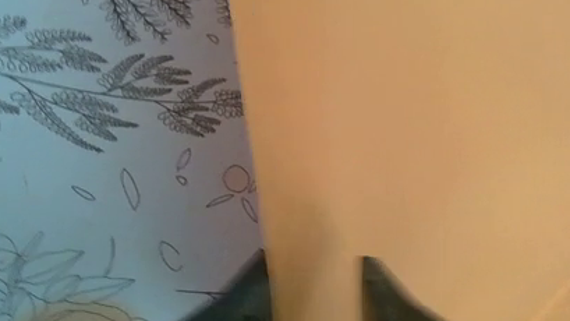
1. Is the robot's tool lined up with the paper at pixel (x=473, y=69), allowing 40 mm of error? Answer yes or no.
No
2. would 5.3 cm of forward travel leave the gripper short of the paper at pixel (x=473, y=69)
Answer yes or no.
Yes
